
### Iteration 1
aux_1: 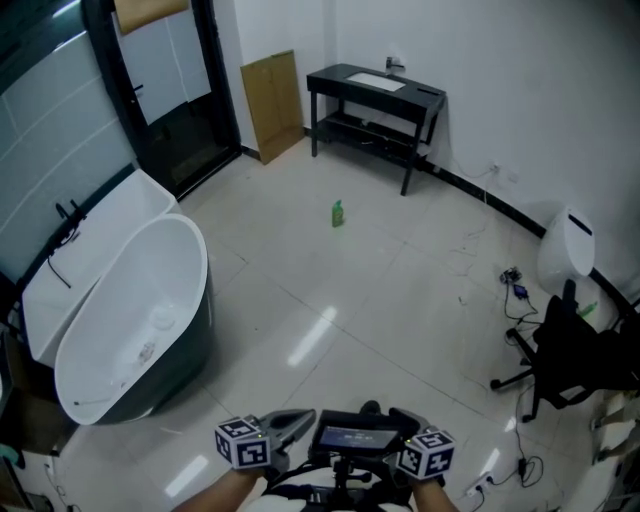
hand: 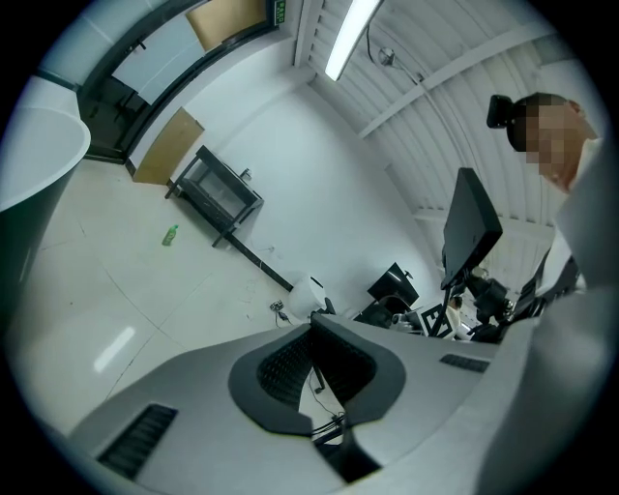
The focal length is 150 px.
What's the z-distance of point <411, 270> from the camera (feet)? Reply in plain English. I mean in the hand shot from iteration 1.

Roughly 9.2 ft from the viewpoint.

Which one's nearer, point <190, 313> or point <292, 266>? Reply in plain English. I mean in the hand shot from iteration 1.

I'd say point <190, 313>.


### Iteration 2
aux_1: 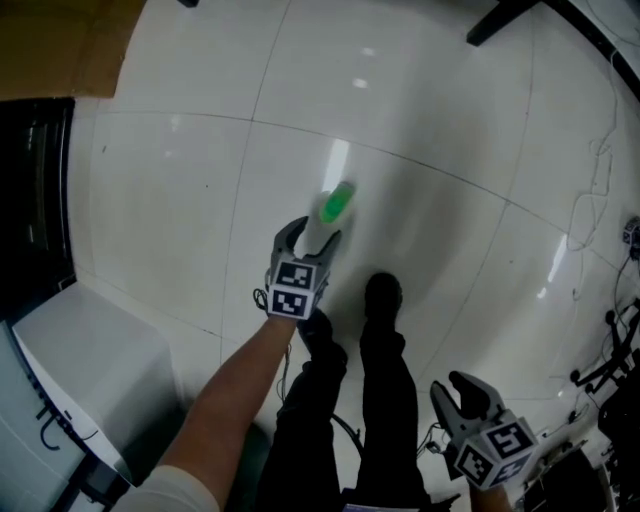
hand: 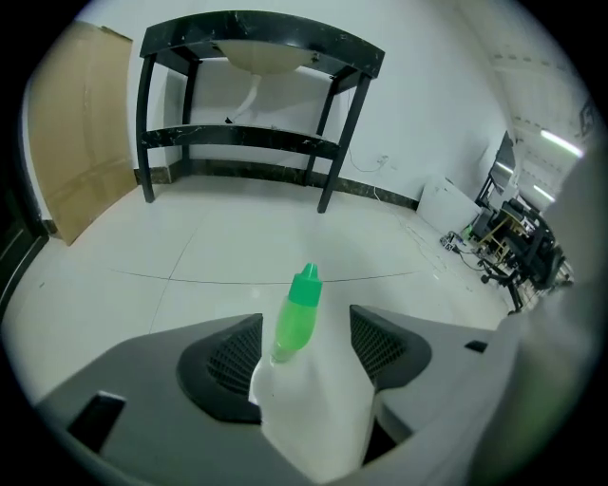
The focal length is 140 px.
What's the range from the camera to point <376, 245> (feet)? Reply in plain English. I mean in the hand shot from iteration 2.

2.1 ft, roughly.


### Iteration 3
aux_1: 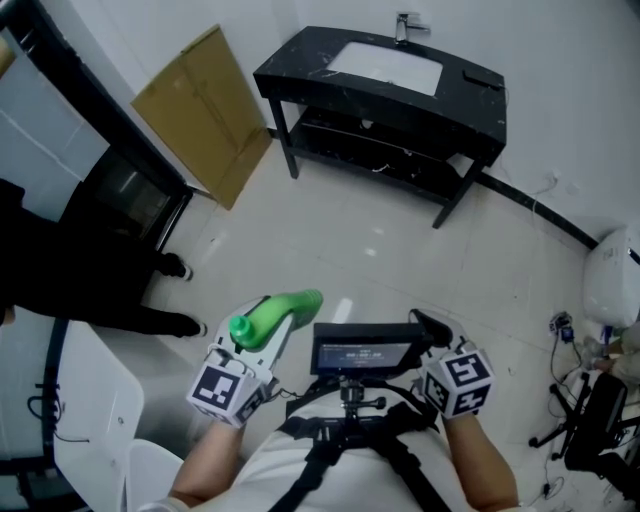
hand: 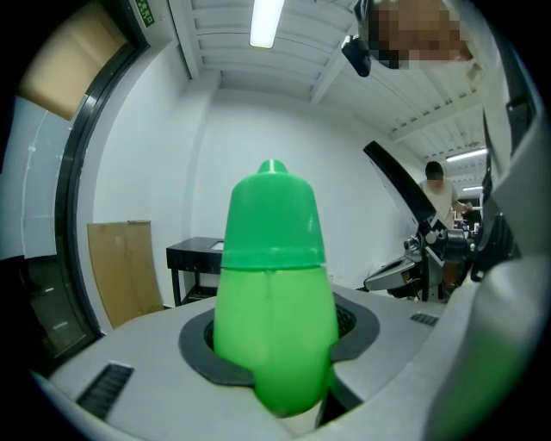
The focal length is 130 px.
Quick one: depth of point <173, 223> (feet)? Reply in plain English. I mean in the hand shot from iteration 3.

About 3.1 ft.

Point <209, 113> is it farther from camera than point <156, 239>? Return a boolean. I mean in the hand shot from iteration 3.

true

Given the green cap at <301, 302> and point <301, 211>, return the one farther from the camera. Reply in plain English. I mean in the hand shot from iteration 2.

That would be point <301, 211>.

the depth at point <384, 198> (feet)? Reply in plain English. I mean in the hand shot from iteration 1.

It's roughly 7.5 ft from the lens.

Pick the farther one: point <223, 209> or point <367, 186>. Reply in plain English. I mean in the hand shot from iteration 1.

Point <367, 186> is more distant.

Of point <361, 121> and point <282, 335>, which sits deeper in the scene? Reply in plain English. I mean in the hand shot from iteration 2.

Point <361, 121> is more distant.

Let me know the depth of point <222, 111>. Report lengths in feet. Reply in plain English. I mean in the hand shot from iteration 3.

Somewhere near 3.7 ft.

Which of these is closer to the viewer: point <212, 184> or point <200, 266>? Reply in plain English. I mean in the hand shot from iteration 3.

Closer: point <200, 266>

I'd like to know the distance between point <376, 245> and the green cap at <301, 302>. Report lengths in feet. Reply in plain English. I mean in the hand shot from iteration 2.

About 2.0 ft apart.

